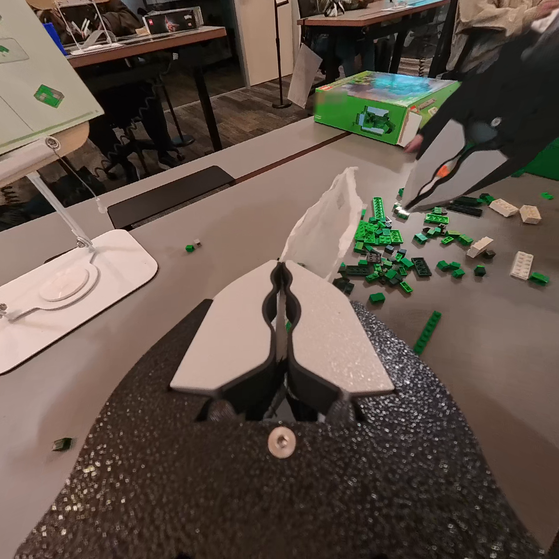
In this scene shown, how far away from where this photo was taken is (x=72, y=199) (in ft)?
5.060

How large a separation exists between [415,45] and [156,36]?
425.9 centimetres

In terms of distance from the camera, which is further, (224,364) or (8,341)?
(8,341)

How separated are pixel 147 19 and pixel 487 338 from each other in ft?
6.994

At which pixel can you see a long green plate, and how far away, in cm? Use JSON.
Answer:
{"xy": [427, 332], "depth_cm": 26.0}

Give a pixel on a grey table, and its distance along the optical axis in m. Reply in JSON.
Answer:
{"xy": [211, 217], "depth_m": 0.432}

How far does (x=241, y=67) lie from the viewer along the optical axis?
340.3 centimetres

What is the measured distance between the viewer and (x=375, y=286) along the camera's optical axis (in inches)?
12.22

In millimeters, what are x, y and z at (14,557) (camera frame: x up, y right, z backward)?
(-216, -206, -182)

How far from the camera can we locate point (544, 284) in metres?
0.289

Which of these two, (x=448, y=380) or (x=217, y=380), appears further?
(x=448, y=380)

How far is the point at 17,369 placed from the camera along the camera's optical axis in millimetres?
276

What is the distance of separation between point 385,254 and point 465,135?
159mm

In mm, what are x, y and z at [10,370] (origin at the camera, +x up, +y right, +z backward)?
(-107, -317, -276)

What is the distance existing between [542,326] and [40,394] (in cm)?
55.5

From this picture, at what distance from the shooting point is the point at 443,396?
0.204 feet

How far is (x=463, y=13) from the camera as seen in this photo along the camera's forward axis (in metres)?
1.435

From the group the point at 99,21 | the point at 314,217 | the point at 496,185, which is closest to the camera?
the point at 314,217

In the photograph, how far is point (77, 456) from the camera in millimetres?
218

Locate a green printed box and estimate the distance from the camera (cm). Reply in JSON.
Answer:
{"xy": [375, 111], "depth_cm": 53.9}
